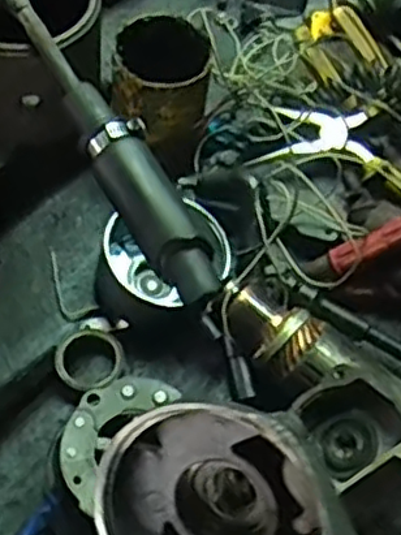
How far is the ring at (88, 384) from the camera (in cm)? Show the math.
Endpoints: (53, 361), (124, 361)
Actual size ≈ 5.1 cm
Size in pixels = 124 − 53 = 71 px
Focal length ≈ 790 px
Distance from the camera = focal length × actual size / size in pixels = 790 × 5.1 / 71 = 56.7 cm
